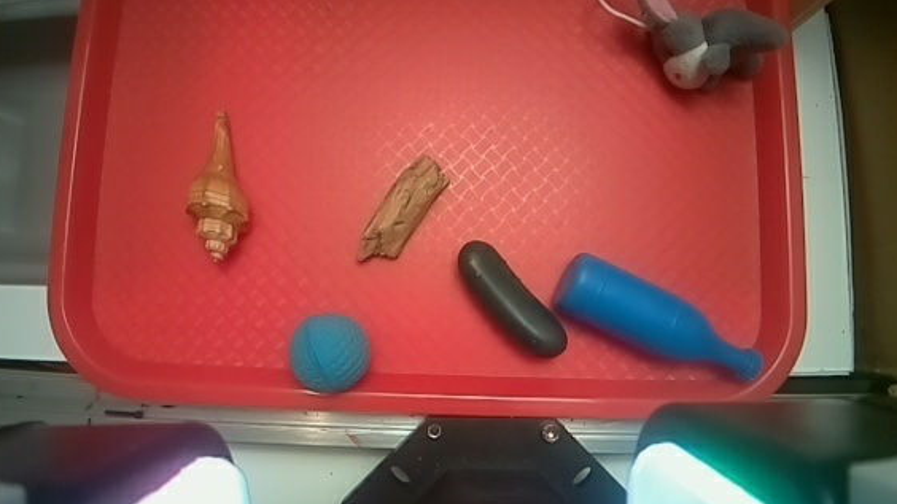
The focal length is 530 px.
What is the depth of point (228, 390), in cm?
28.5
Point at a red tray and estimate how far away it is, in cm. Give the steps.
Pixel: (112, 62)
Endpoints: (62, 139), (797, 157)
Span in the image = sqrt((797 - 62)^2 + (157 - 139)^2) = 735 px
True span ≈ 43.2 cm
Depth = focal length * true span / span in the image = 530 * 43.2 / 735 = 31.2 cm
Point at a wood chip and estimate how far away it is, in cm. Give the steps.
Pixel: (403, 209)
Endpoints: (367, 260), (436, 161)
Span in the image = sqrt((436 - 367)^2 + (260 - 161)^2) = 121 px
True span ≈ 6.9 cm
Depth = focal length * true span / span in the image = 530 * 6.9 / 121 = 30.2 cm
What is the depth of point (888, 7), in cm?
27.3
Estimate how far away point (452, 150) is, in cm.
31.2
